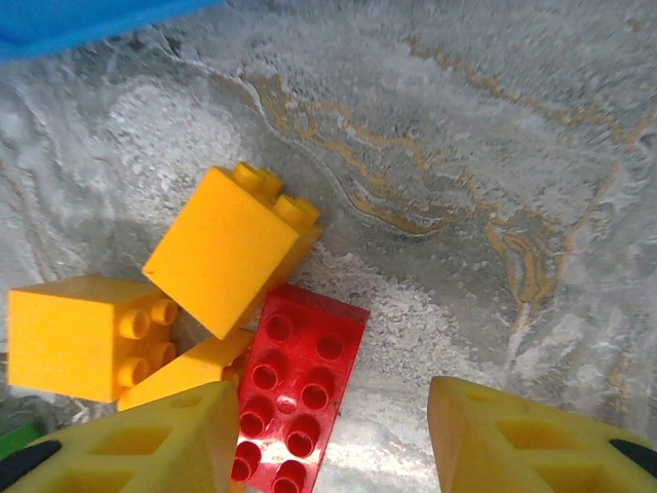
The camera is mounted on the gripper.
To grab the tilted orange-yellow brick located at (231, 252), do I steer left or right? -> Left.
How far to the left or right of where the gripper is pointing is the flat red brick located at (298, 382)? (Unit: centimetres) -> Left by 1.1 cm.
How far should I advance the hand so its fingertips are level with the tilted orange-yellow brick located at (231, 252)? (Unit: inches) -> 1.2 in.
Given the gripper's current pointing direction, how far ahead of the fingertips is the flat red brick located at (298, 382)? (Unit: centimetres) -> 2.2 cm.
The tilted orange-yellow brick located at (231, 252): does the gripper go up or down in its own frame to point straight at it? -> Up.
